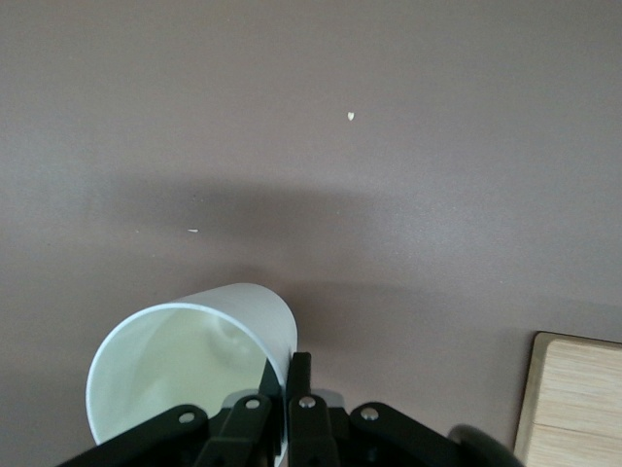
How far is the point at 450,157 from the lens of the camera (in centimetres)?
23.6

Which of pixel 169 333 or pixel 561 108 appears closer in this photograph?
pixel 169 333

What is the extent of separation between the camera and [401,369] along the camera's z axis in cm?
24.3

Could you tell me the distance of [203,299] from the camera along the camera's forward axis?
0.518 ft

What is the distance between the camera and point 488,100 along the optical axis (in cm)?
23.2

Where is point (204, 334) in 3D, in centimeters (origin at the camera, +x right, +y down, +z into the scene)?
(-6.1, 5.6, 21.2)

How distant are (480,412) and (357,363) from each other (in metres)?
0.085

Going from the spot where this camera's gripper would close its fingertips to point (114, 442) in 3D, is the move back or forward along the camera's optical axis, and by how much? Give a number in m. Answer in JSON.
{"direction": "back", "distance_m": 0.065}

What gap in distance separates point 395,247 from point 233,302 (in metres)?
0.120

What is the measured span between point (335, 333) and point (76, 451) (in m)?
0.203

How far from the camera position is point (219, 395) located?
197 millimetres

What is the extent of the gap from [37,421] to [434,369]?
27.8 cm

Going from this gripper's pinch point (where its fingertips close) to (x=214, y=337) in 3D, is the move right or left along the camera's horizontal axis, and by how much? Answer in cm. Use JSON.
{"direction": "left", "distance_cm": 4.6}

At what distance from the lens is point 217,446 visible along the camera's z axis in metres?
0.091

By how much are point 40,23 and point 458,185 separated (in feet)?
0.976

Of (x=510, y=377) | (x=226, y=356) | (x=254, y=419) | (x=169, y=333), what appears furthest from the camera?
(x=510, y=377)

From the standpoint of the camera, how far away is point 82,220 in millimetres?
256

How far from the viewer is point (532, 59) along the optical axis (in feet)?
0.753

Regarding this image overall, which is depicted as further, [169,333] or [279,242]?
[279,242]

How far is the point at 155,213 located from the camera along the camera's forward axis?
0.826 feet

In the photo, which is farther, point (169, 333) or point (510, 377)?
point (510, 377)

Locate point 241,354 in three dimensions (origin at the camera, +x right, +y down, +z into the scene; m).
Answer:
(-0.042, 0.070, 0.220)

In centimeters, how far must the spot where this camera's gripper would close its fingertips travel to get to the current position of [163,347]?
6.3

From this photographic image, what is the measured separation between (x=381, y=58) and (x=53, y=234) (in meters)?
0.250

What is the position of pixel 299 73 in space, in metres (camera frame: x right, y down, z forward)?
(-0.009, -0.104, 0.241)

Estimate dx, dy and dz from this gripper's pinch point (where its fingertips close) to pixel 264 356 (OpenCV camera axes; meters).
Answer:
(-0.018, 0.012, 0.057)

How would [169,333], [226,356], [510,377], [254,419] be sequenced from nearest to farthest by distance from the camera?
1. [254,419]
2. [169,333]
3. [226,356]
4. [510,377]
